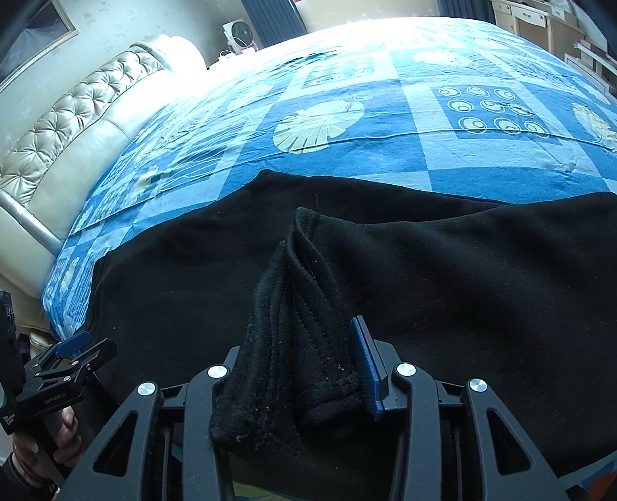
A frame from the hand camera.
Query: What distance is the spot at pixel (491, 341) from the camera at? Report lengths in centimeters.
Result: Roughly 8.9 cm.
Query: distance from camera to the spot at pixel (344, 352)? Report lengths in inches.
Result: Looks like 4.1 in.
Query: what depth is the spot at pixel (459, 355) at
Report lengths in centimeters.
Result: Maybe 9.3 cm.
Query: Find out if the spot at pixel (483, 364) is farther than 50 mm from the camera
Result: yes
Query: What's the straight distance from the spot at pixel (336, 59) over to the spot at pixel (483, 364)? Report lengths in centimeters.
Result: 64.7 cm
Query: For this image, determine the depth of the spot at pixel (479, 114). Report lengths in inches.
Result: The camera is 8.0 in from the spot at pixel (479, 114).
